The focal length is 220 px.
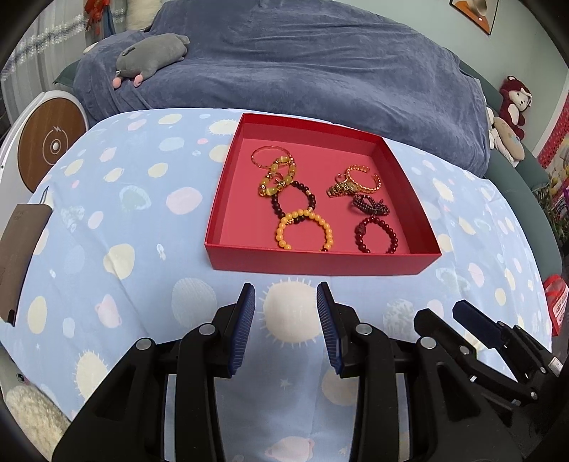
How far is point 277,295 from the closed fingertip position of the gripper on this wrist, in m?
0.08

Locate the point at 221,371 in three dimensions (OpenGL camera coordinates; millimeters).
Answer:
(-23, -50, -64)

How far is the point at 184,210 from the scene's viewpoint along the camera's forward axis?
0.24 meters

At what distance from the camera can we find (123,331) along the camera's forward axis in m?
0.15

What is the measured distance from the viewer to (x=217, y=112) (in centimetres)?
40.0

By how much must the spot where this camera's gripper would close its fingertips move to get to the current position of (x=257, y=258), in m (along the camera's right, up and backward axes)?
(-0.023, 0.011, -0.055)

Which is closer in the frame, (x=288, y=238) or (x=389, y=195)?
(x=288, y=238)

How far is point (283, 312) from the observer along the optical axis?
19.2 cm

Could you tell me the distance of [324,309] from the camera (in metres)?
0.10

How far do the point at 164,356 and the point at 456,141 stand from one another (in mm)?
1262

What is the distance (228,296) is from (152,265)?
8.8 centimetres

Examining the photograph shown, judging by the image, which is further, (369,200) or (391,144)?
(391,144)

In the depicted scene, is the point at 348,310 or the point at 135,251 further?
the point at 135,251

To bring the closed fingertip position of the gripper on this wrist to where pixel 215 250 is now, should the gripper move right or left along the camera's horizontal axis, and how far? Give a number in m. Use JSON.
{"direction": "left", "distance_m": 0.057}

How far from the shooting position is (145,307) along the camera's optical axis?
0.555 ft

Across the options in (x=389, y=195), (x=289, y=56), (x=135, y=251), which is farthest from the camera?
(x=289, y=56)

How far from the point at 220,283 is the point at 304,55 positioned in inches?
46.02

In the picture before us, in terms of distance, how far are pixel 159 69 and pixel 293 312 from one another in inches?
46.36

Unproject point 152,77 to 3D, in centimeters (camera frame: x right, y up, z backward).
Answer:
(-59.3, 68.8, -66.2)

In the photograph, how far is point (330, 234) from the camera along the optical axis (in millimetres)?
244

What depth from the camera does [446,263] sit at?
0.25 metres

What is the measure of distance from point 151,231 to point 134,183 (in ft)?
0.33

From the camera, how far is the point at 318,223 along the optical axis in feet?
0.85

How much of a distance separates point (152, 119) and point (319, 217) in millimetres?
417

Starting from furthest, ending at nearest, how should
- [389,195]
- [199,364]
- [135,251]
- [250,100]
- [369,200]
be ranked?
1. [250,100]
2. [389,195]
3. [369,200]
4. [135,251]
5. [199,364]

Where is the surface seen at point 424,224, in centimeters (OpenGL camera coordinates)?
(17.0, 0.8, -22.8)

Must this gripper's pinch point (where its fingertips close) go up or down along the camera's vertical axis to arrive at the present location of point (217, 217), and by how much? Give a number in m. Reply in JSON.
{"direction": "up", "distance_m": 0.048}
